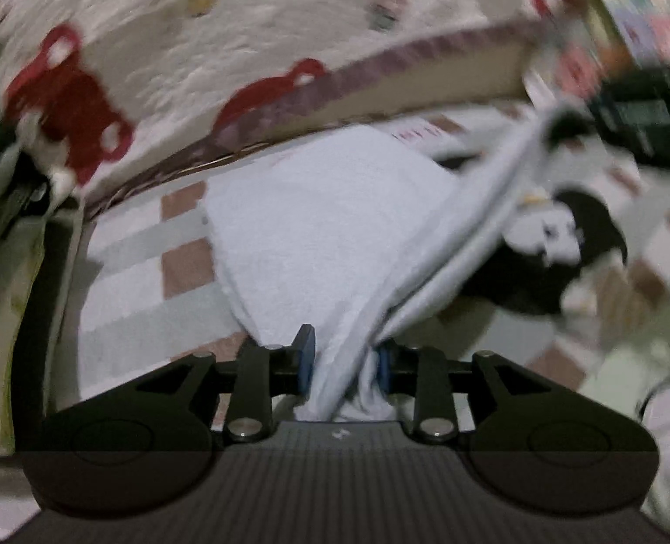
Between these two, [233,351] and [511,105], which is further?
[511,105]

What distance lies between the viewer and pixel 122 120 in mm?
352

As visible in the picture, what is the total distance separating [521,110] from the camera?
546 millimetres

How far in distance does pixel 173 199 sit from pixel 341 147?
0.229 m

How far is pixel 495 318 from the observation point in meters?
0.231

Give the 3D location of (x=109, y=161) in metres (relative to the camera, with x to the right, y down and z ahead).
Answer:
(-0.334, -0.160, 0.377)

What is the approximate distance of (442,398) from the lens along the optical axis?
0.239 feet

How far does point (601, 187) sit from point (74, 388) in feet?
2.238

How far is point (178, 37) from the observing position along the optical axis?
1.019 ft

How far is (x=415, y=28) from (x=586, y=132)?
0.434 metres

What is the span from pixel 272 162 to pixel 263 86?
0.385 ft

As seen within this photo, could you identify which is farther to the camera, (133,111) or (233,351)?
(133,111)

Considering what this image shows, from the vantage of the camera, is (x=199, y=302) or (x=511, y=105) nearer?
(x=199, y=302)

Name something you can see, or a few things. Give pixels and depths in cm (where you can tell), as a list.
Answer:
- checked mat [129, 301]: 27.6 cm
- bear quilt [195, 74]: 35.7 cm
- pale grey garment [335, 231]

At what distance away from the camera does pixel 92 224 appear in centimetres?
37.4

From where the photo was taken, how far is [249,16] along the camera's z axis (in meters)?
0.329

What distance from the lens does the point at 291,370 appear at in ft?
0.326

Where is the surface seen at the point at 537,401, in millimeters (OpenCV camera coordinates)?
(48, 31, 62)
